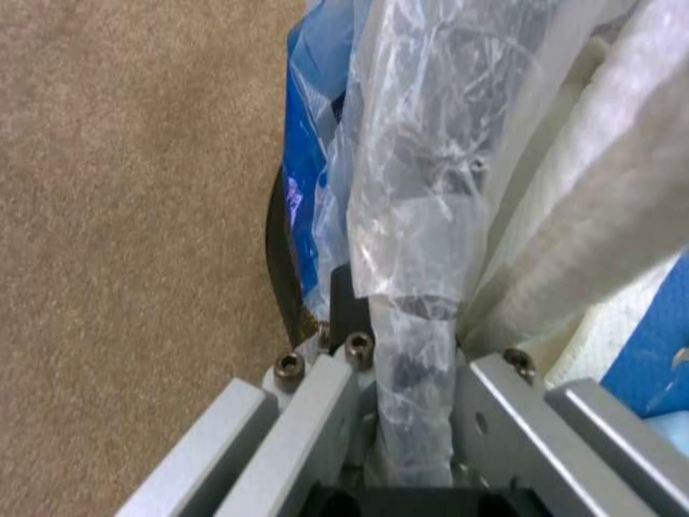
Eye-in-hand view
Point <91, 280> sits 30 cm from the camera.
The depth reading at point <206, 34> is 41 cm.
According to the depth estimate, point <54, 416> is 26 cm from the camera.
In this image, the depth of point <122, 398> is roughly 28 cm.
